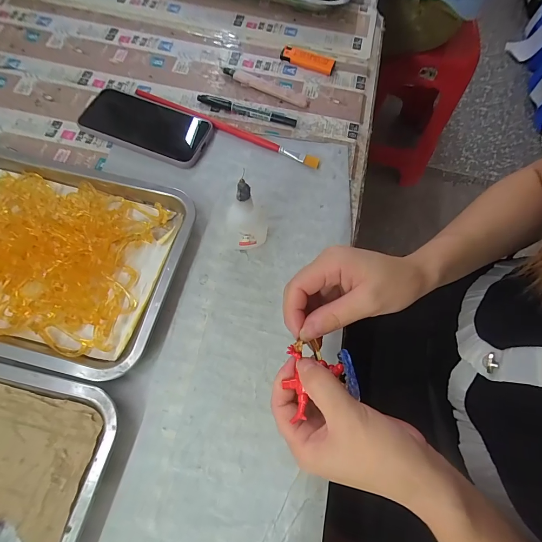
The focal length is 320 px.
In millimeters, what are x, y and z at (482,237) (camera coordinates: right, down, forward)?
(182, -29, 272)

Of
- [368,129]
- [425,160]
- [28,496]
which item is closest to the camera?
[28,496]

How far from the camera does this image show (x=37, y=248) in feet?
1.06

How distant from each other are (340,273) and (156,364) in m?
0.20

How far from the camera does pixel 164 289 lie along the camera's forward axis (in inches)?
12.37

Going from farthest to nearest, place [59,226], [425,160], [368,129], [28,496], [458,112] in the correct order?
[458,112] → [425,160] → [368,129] → [59,226] → [28,496]

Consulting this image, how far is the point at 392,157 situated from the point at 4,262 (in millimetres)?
1263

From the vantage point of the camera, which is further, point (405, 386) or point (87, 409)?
point (405, 386)

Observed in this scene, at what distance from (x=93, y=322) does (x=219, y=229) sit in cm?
16.0

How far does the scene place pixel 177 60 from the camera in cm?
47.9

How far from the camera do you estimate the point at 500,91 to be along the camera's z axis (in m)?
1.69

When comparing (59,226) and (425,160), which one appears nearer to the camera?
(59,226)

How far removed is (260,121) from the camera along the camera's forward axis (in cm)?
43.2

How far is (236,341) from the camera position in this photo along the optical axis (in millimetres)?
316

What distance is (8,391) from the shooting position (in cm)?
28.7

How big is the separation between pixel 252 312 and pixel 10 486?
24.7 cm

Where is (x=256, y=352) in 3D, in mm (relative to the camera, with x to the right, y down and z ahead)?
(-15, 81, 312)

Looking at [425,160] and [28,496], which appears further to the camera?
[425,160]

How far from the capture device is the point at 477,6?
2.729ft

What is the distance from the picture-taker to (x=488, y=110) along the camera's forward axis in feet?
5.33

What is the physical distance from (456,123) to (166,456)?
6.226ft

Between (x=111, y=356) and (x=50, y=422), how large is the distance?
7.1 centimetres

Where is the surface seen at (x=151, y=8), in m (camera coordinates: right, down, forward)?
(-0.197, -0.433, 0.522)
